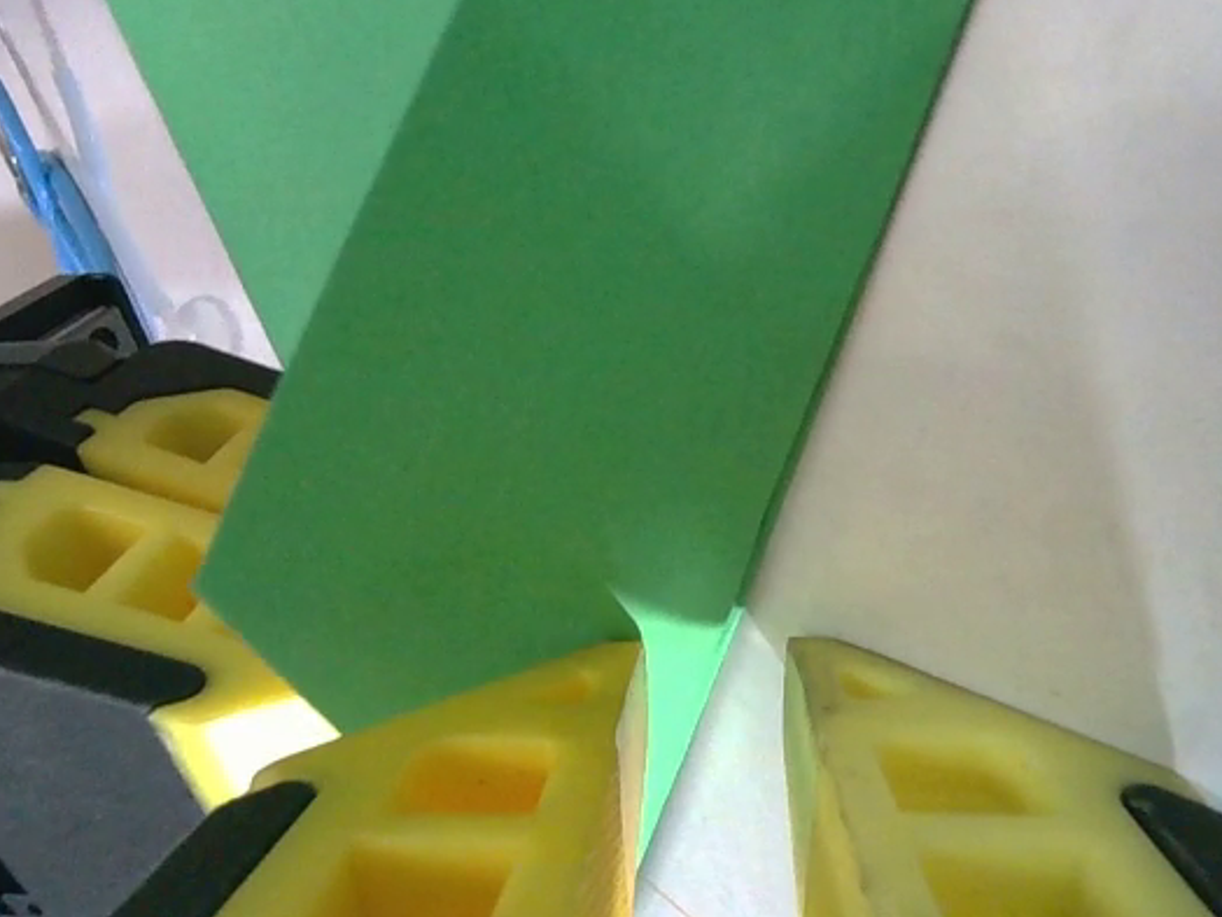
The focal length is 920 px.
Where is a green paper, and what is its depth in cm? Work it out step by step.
Pixel: (556, 376)
Endpoints: (393, 150), (844, 321)
Span in pixels = √((844 − 393)² + (321 − 150)²) = 482 px
Real span ≈ 3.8 cm
Distance = focal length × real span ÷ span in pixels = 920 × 3.8 ÷ 482 = 7.3 cm
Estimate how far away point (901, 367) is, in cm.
7.1
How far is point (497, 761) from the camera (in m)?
0.072
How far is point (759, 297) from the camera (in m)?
0.072
